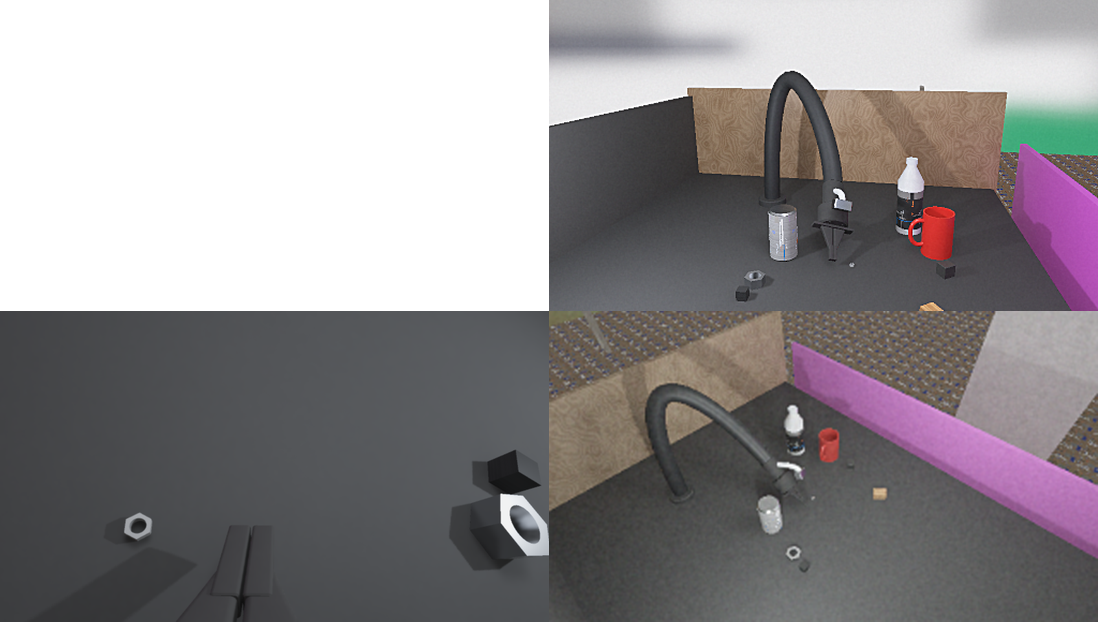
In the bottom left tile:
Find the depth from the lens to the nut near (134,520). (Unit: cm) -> ~11.2 cm.
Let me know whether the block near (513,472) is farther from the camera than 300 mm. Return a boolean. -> False
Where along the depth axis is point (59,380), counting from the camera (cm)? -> ~13.1 cm.
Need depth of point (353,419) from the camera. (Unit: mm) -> ~186 mm.
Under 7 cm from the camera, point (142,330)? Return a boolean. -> False
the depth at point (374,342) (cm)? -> ~23.7 cm.
